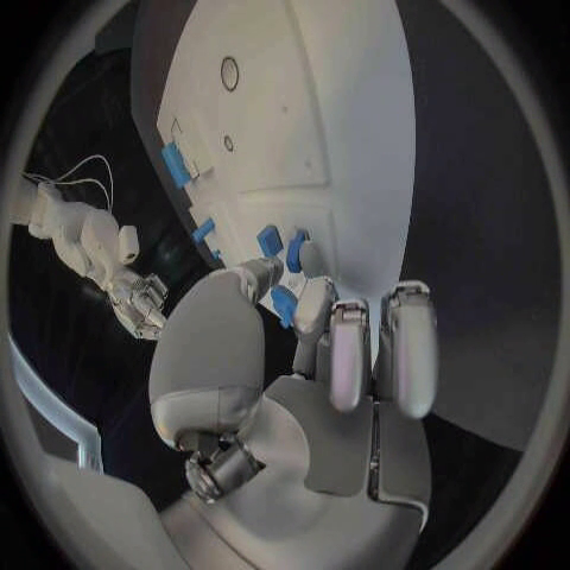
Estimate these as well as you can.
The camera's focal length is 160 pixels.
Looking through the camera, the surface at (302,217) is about 0.125 meters away.
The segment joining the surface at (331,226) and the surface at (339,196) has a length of 0.021 meters.
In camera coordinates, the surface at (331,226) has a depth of 0.112 meters.
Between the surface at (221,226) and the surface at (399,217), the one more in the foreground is the surface at (399,217).
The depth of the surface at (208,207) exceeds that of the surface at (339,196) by 0.144 meters.
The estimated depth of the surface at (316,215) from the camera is 0.115 meters.
